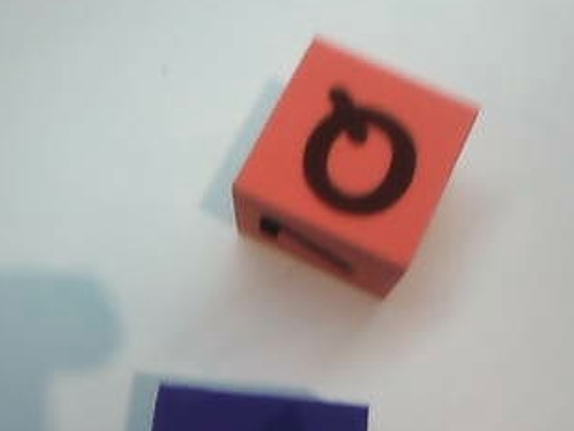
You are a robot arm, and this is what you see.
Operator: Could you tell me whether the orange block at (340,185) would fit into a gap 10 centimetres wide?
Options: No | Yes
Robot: Yes
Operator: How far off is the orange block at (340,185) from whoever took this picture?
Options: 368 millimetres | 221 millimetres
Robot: 221 millimetres
